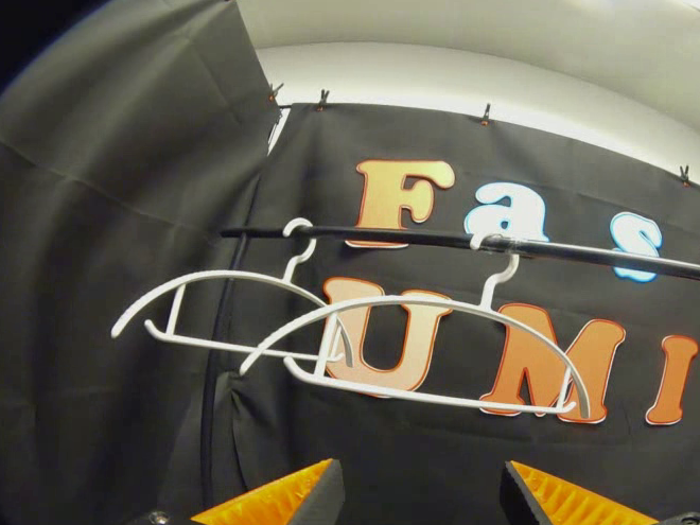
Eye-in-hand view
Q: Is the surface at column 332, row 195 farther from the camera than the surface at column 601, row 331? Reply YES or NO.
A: YES
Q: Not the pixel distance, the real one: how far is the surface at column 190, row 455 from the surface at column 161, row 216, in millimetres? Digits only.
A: 715
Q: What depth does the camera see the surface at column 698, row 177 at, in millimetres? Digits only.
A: 701
